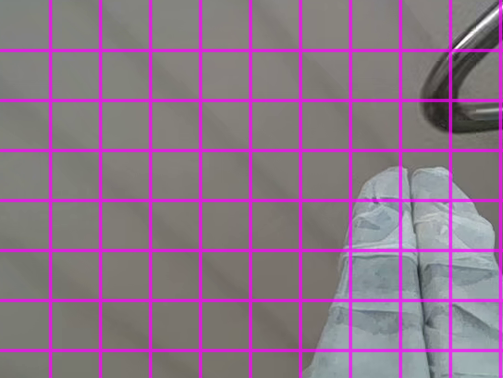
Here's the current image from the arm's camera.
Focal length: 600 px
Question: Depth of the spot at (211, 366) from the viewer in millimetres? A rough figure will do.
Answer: 446 mm

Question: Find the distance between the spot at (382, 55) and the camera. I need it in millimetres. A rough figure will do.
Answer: 394 mm

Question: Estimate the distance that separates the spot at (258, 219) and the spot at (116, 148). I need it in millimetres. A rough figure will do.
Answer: 101 mm

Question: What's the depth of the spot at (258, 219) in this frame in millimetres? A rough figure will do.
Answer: 416 mm

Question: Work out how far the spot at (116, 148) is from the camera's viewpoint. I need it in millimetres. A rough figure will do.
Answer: 389 mm

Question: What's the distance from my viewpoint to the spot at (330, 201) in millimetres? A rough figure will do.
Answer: 421 mm

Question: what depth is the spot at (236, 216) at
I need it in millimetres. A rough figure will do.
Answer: 414 mm

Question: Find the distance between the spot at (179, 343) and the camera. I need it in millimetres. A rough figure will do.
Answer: 435 mm

